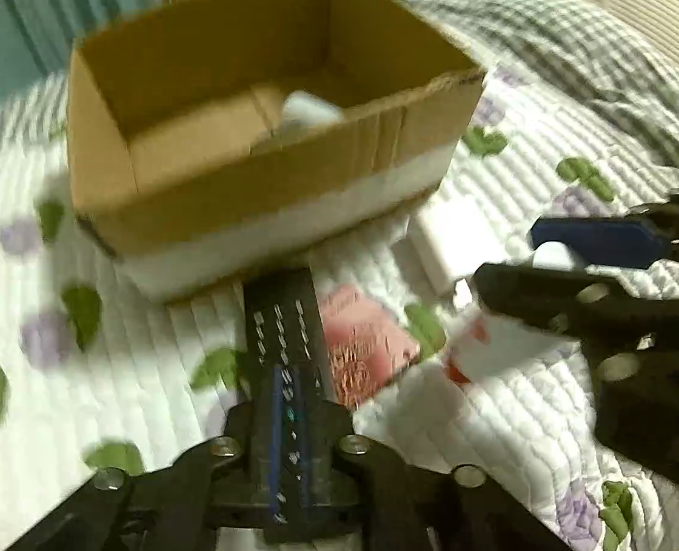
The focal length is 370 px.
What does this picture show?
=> Black gripper arms reach over a quilted bed cover where an open cardboard box, a black remote control, a pinkish-red packet and some white items are lying.
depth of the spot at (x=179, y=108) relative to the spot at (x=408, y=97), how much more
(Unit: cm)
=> Roughly 12.7 centimeters.
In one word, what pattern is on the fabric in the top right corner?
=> Checkered
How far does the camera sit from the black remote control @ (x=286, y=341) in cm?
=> Roughly 19.3 centimeters.
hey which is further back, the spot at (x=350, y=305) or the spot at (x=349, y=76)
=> The spot at (x=349, y=76).
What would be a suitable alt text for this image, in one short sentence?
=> Robot grippers work among small household items beside an open cardboard box on a floral quilt.
